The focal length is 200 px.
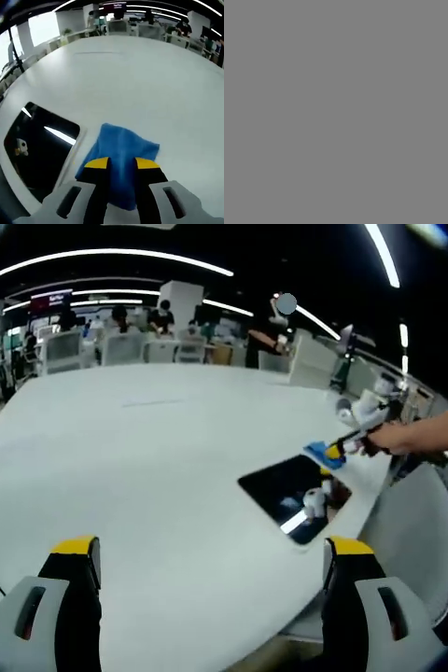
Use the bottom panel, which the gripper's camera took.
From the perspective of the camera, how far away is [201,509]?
27.5 cm

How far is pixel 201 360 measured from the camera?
3.541 m

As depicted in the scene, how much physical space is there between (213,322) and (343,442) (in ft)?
16.347

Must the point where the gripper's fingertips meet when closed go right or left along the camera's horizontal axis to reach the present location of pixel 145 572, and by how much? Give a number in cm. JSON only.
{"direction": "left", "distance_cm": 6.9}

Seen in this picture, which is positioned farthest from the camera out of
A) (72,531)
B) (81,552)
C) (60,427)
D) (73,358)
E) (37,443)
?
(73,358)

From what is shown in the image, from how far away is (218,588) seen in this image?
0.181 m

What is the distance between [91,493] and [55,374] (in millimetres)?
962

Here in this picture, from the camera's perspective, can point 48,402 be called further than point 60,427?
Yes

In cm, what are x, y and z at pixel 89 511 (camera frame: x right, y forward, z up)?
(-18.3, 21.8, -8.9)

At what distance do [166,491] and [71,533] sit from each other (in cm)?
15.8

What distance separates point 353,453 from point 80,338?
240.9 centimetres

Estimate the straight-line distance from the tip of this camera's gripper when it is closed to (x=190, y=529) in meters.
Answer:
0.134

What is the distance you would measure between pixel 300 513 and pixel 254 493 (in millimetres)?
86

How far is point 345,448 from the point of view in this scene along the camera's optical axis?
41.4cm

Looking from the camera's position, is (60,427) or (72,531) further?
(60,427)

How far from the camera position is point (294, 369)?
1203 millimetres

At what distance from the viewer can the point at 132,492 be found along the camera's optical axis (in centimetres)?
27.0

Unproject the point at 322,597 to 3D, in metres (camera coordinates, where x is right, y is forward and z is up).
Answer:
(0.135, 0.179, -0.192)

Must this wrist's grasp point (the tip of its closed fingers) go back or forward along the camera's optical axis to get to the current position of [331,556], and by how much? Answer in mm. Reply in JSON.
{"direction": "back", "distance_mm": 41}

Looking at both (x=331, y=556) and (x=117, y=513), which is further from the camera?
(x=117, y=513)

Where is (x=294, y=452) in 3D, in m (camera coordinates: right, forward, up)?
(0.177, 0.476, -0.010)

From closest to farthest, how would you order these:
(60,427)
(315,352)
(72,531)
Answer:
(72,531) → (60,427) → (315,352)

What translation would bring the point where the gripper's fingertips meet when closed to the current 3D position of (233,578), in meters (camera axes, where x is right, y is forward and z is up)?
(0.029, 0.072, -0.099)

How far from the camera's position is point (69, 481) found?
0.809 feet

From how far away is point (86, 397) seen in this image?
52.1 centimetres

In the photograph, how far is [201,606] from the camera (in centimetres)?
15.9

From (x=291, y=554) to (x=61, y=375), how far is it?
115.2cm
